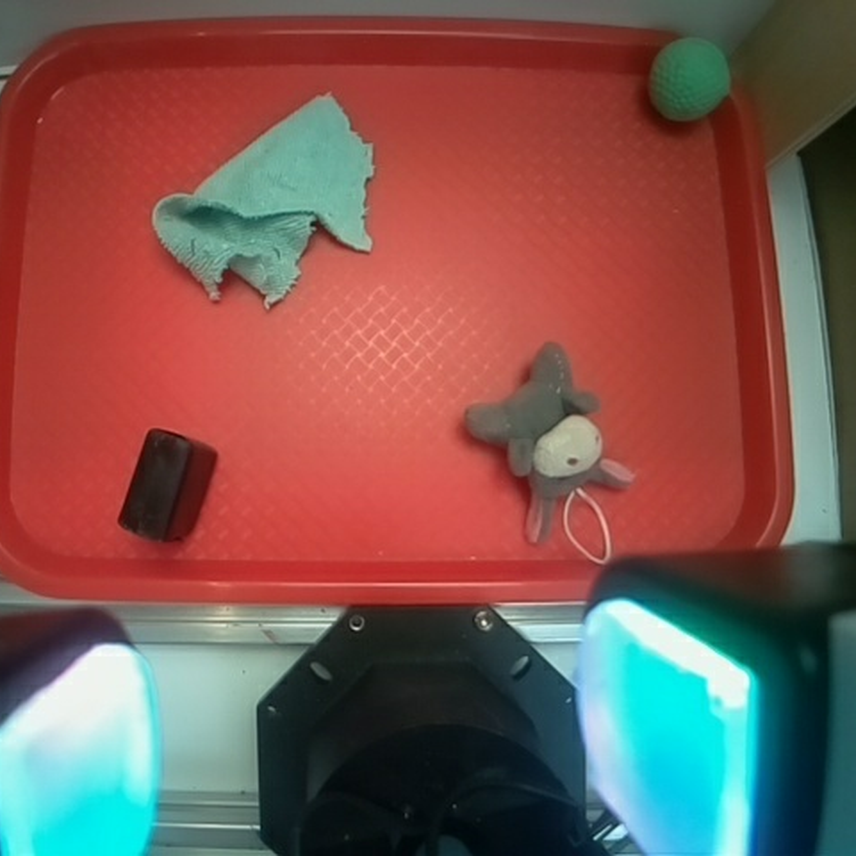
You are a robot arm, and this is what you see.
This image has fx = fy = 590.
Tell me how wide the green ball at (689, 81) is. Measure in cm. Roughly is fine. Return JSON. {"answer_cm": 4}
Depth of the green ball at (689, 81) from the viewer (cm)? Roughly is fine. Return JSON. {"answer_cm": 31}
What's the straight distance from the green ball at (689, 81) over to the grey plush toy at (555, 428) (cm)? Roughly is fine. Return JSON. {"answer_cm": 21}
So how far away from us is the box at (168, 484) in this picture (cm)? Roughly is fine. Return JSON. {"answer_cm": 27}
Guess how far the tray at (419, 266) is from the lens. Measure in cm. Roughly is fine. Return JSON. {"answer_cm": 33}
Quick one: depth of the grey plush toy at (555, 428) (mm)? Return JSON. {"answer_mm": 282}
